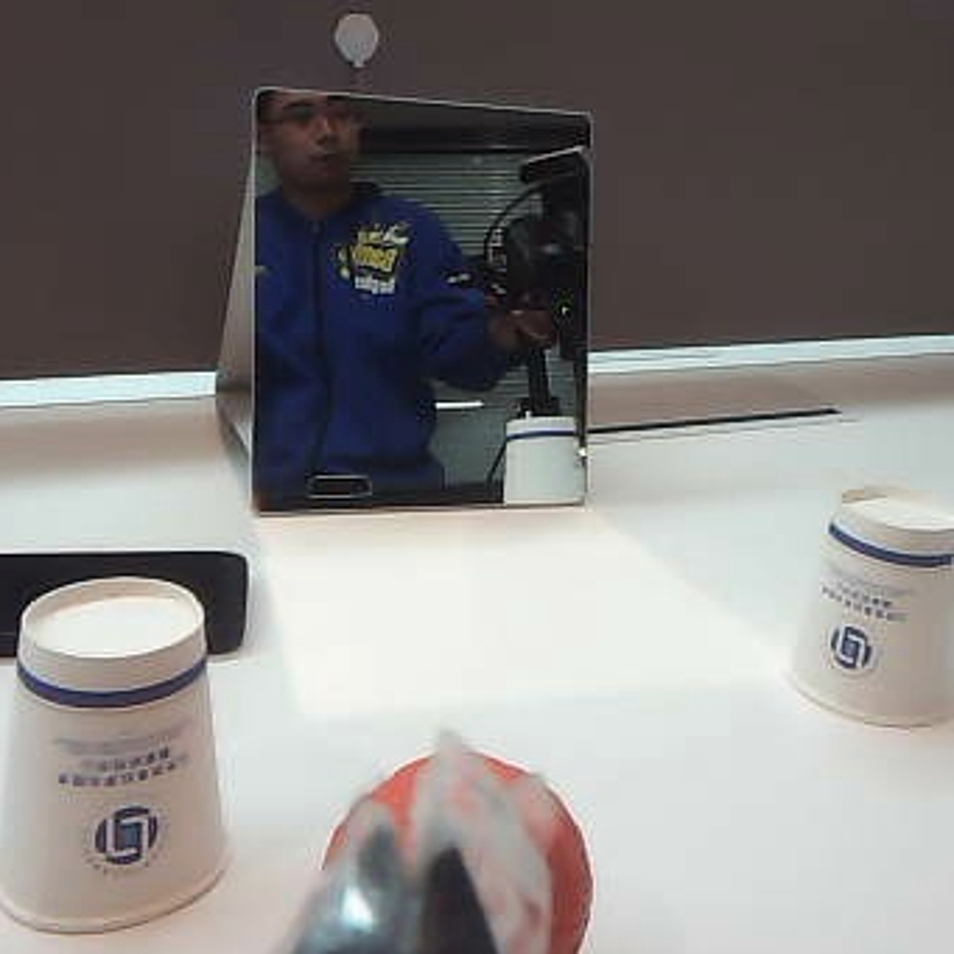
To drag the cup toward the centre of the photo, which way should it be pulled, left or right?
right
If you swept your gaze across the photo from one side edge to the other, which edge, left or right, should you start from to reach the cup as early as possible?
left
